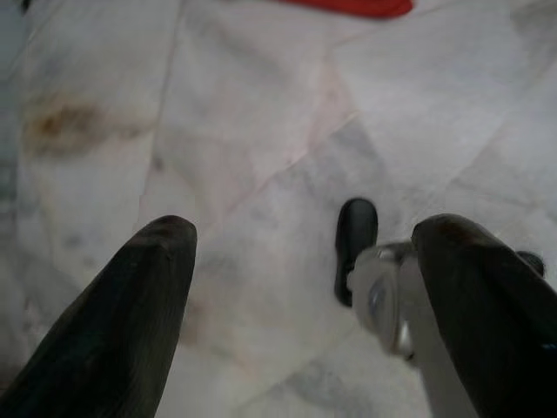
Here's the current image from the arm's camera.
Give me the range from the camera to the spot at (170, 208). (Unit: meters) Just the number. 0.649
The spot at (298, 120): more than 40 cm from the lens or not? Yes.
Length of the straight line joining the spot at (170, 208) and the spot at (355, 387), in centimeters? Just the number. 47.6
